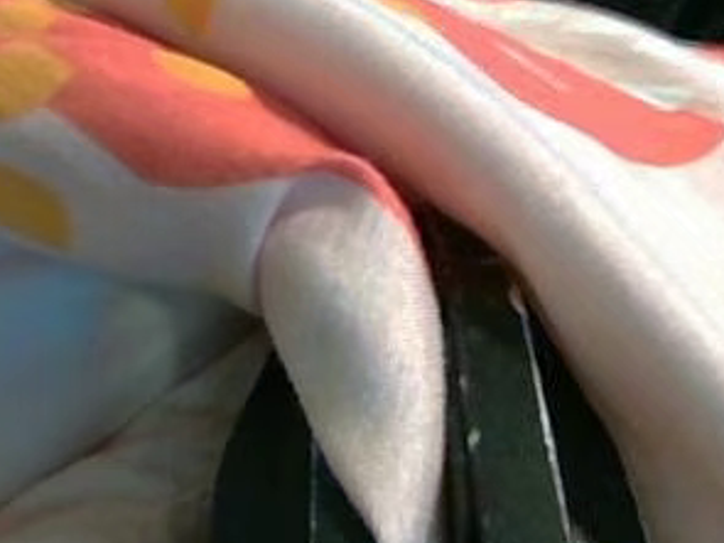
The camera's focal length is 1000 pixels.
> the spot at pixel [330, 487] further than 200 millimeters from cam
No.
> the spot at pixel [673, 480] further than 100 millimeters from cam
No.
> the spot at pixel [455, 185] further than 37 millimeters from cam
Yes.
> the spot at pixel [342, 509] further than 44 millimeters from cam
Yes.
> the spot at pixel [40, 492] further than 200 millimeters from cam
No.
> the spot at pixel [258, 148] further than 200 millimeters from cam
No.
